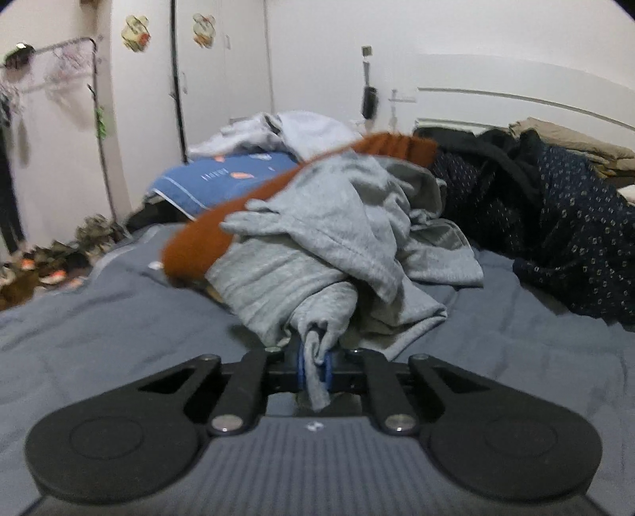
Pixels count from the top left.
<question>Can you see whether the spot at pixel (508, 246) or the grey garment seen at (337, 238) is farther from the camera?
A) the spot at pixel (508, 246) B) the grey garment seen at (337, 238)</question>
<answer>A) the spot at pixel (508, 246)</answer>
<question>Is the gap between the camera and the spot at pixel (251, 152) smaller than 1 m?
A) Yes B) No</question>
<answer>A) Yes</answer>
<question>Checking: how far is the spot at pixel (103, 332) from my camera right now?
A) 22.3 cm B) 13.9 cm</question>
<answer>A) 22.3 cm</answer>
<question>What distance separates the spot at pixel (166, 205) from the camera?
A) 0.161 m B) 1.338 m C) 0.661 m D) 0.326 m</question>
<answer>C) 0.661 m</answer>
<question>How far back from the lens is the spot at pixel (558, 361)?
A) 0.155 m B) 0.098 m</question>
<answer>A) 0.155 m</answer>
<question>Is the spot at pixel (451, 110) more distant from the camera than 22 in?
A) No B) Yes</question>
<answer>B) Yes</answer>
